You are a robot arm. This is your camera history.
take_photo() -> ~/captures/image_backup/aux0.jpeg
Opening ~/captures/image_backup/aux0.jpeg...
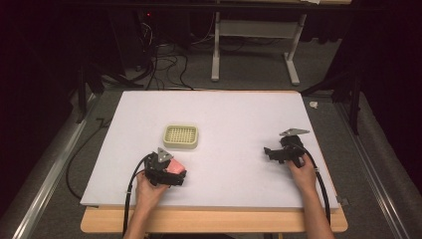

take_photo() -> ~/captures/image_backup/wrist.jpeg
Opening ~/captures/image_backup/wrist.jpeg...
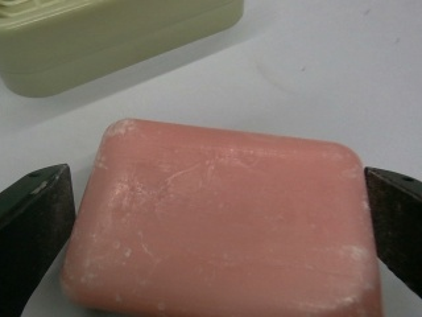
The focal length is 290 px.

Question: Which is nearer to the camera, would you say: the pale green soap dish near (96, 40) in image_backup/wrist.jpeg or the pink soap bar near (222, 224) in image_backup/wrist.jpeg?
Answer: pink soap bar

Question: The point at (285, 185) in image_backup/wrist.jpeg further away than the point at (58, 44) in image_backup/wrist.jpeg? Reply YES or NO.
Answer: NO

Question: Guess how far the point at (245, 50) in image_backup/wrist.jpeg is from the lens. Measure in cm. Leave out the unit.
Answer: 13.7

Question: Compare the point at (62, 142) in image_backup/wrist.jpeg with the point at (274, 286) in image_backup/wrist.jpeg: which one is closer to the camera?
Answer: point at (274, 286) in image_backup/wrist.jpeg

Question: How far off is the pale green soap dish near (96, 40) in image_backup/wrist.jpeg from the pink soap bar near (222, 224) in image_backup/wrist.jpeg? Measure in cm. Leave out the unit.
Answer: 8.9

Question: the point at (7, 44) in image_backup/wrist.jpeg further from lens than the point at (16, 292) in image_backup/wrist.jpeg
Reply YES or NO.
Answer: YES

